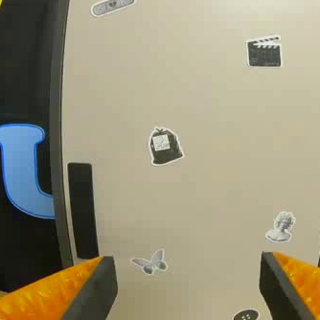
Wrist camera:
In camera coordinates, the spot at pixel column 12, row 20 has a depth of 77.5 centimeters.
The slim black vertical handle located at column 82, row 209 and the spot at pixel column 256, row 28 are 36.3 centimeters apart.
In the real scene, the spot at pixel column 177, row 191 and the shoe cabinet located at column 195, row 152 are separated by 6.2 centimeters, point to point.
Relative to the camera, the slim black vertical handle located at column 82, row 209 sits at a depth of 42.1 centimeters.
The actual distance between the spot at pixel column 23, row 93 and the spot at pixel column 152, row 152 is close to 58.4 centimeters.
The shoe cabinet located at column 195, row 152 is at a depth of 39.5 centimeters.
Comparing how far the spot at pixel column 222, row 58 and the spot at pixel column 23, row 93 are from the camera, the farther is the spot at pixel column 23, row 93.
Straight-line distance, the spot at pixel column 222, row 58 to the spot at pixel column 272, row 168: 17.7 centimeters.
